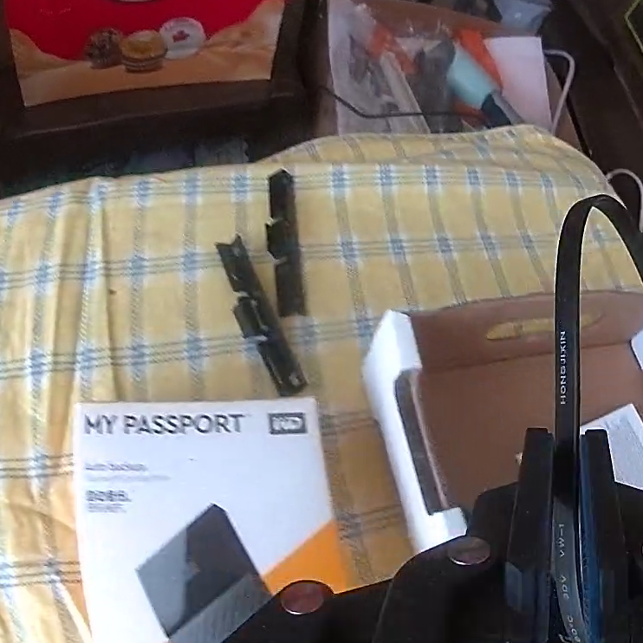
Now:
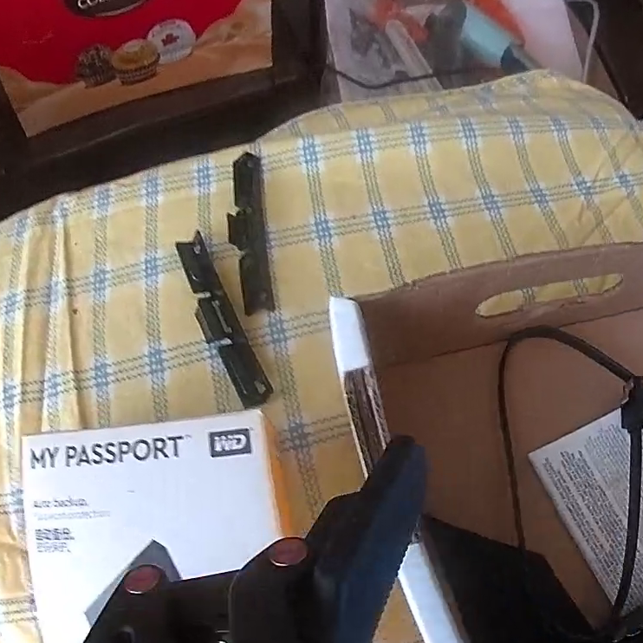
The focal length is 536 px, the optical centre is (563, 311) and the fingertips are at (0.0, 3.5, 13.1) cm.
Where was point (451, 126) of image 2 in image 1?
[459, 172]
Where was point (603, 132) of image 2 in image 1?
[582, 190]
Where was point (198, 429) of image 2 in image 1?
[257, 409]
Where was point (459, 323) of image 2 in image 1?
[471, 343]
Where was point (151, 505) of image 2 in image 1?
[210, 473]
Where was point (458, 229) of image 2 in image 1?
[462, 263]
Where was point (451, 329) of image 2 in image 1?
[464, 348]
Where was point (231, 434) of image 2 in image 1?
[288, 416]
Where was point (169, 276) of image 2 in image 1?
[207, 272]
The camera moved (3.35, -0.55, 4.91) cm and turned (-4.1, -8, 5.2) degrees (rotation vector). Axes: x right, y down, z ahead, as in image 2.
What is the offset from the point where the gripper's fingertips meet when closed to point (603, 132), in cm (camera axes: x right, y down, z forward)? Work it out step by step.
In image 1: (582, 190)
Lens distortion: small
With the camera's turn undone = (582, 190) rotated by (4.1, 8, -5.2) degrees = (646, 142)
Shift in x = 646 - 603 = 43 px
Pixels from centre = 646 - 563 = 83 px
Depth = (focal length * move right - pixels from centre * move ahead) / shift = (536 * 3.35 - 83 * 4.91) / 43 = (1795.6 - 407.53) / 43 = 1388.07 / 43 = 32.3 cm
Right of the camera ~ 2.5 cm
Down from the camera ~ -11.2 cm
Offset = (right, down, depth) - fingertips = (2.5, -11.2, 32.3) - (0.0, 3.5, 13.1) = (2.5, -14.7, 19.2) cm
Between the fingers? no
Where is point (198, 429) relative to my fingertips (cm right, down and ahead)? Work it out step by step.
In image 1: (257, 409)
Lens distortion: too large to triangulate
Estimated depth ~ 14.1 cm
Right of the camera ~ -11.8 cm
Down from the camera ~ 3.8 cm
Offset = (right, down, depth) - fingertips = (-11.8, 3.8, 14.1) - (0.0, 3.5, 13.1) = (-11.8, 0.3, 1.0) cm
Between the fingers? no
